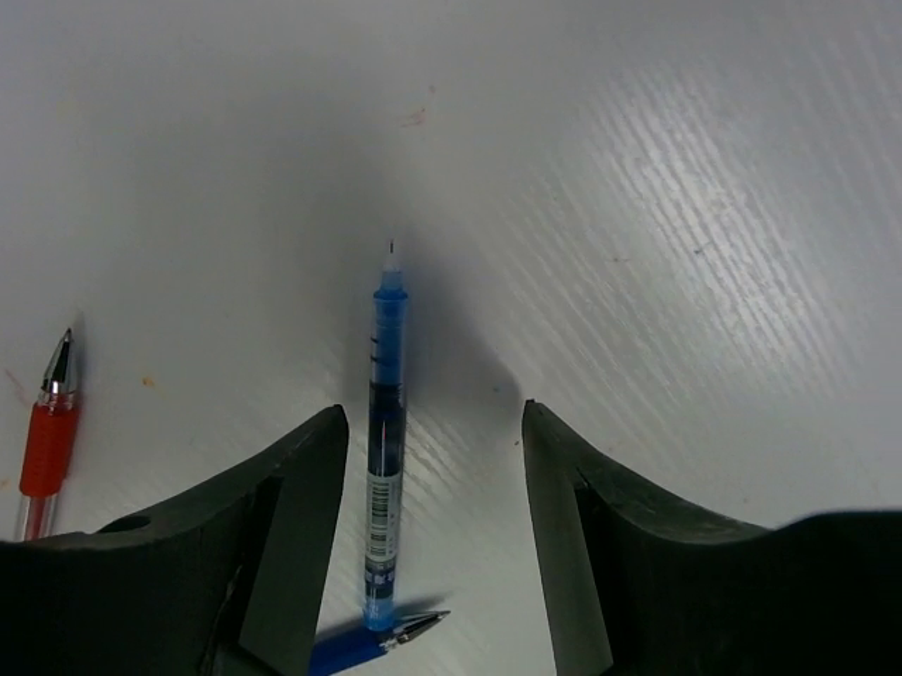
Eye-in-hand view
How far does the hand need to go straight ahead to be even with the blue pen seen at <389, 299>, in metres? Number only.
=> 0.02
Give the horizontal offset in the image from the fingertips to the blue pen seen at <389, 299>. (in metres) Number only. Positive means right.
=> -0.01
